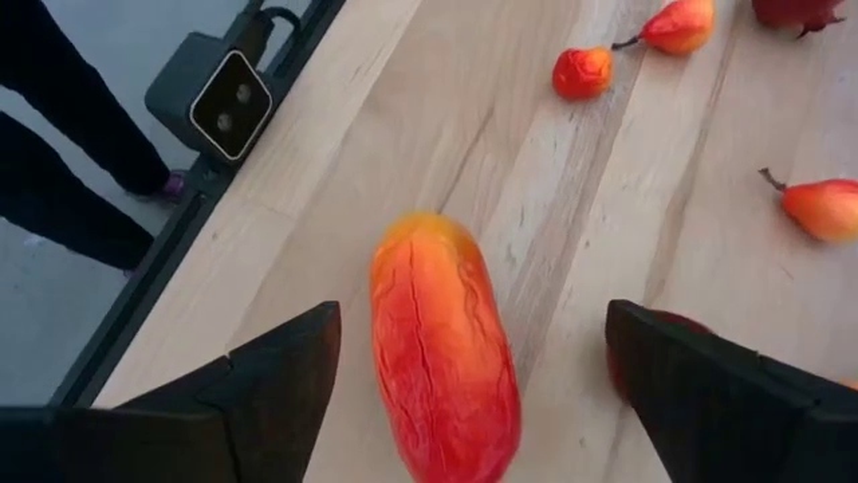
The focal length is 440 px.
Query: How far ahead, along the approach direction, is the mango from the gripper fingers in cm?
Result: 4.1 cm
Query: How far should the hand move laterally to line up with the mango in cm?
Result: Left 0.6 cm
